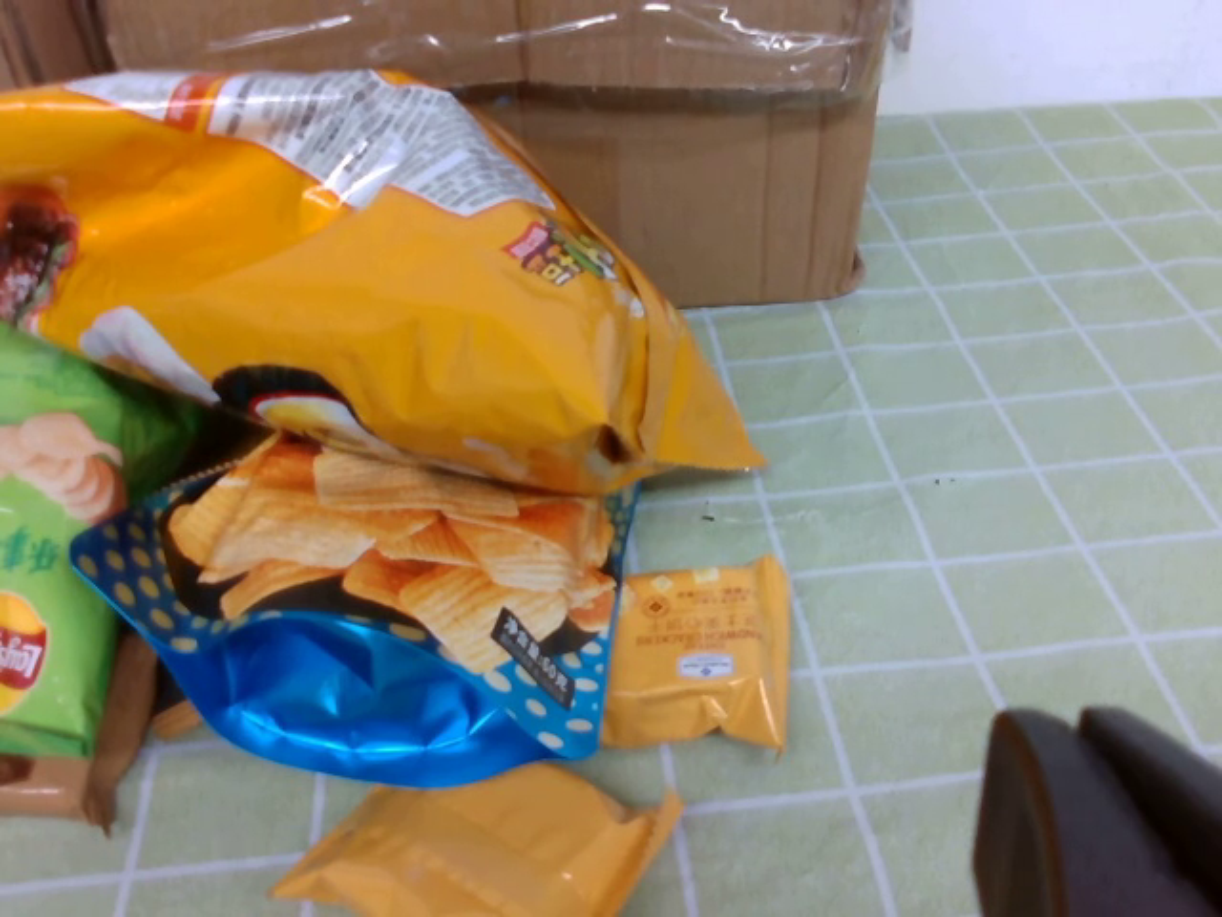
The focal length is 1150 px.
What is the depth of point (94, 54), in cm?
41.7
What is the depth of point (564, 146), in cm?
43.4
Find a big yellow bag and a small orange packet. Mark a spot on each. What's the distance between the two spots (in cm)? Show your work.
Big yellow bag: pixel (329, 256), depth ≈ 27.3 cm
Small orange packet: pixel (701, 635), depth ≈ 31.7 cm
Offset in the image plane ≈ 13.2 cm
Depth offset = 31.7 - 27.3 = 4.4 cm
Straight-line distance = √(offset in the image plane² + depth offset²) = √(13.2² + 4.4²) = 13.9 cm
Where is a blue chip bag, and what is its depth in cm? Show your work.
Location: (434, 663)
Edge pixels: (81, 574), (608, 652)
Apparent size = √((608 - 81)² + (652 - 574)²) = 533 px
Actual size ≈ 13.0 cm
Distance = focal length × actual size / apparent size = 1150 × 13.0 / 533 = 28.0 cm
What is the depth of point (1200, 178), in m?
0.556
